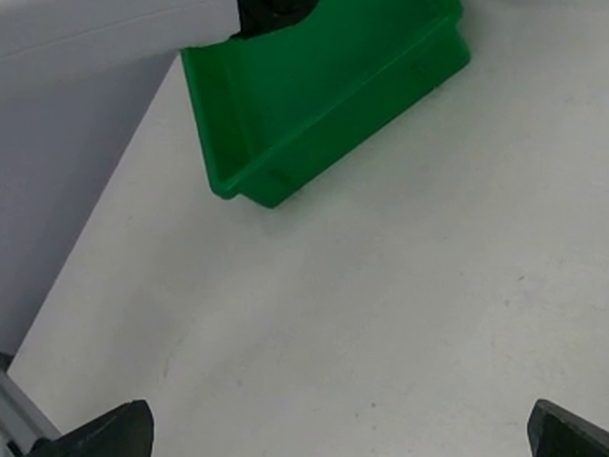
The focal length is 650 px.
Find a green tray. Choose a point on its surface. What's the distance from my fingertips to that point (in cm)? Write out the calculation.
Where the fingertips would meet: at (336, 392), depth ≈ 14.9 cm
Green tray: at (284, 100), depth ≈ 63.3 cm
Ahead = object depth - fingertip depth = 63.3 - 14.9 = 48.4 cm
Right of the fingertips ≈ -5.6 cm
Down from the fingertips ≈ -22.9 cm
Straight-line distance = sqrt(ahead^2 + right^2 + down^2) = sqrt(48.4^2 + (-5.6)^2 + (-22.9)^2) = 53.8 cm
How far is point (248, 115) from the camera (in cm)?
64.2
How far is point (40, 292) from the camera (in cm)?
80.7
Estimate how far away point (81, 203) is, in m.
0.804
